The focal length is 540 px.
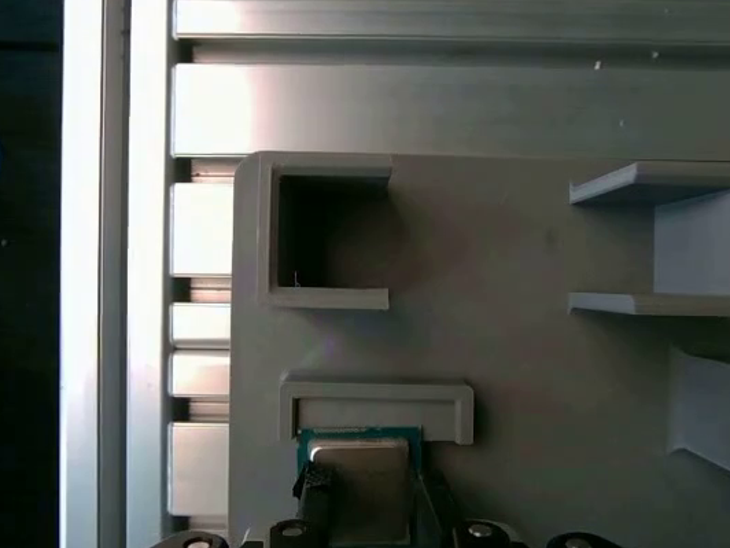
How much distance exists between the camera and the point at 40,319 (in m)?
1.009

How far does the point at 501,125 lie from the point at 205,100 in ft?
0.323

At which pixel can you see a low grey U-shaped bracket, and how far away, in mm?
(375,398), 164 mm

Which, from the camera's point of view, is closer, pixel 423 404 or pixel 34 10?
pixel 423 404

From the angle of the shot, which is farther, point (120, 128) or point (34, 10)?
point (34, 10)

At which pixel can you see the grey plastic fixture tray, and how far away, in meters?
(523, 396), 0.175 meters

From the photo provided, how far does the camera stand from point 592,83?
0.597 feet

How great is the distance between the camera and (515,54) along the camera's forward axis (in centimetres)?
18.2

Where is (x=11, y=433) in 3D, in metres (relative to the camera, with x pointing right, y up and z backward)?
(-0.678, -0.306, -1.005)

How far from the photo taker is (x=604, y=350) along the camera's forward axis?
17.6 cm

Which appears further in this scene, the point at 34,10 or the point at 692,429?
the point at 34,10

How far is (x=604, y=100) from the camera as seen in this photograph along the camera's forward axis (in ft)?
0.596

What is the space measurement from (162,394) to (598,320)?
5.69 inches

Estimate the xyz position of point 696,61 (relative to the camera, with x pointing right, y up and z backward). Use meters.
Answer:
(0.111, 0.071, -0.185)

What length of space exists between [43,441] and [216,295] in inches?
41.30

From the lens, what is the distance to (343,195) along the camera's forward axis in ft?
0.542

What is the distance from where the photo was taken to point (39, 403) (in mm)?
1007

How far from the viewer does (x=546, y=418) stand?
0.175 m
